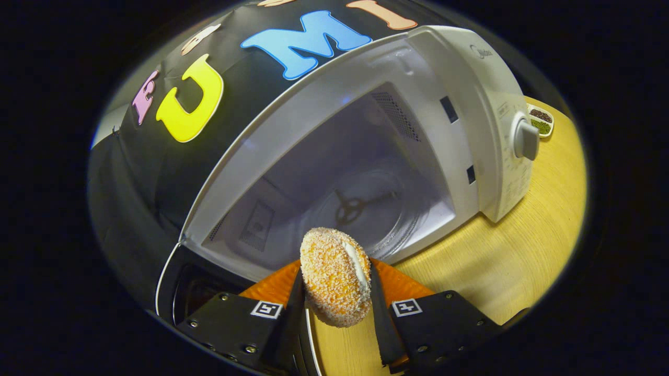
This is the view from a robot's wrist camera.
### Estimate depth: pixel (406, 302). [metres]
~0.06 m

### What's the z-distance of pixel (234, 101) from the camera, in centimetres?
~35 cm

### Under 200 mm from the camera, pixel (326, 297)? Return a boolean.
true

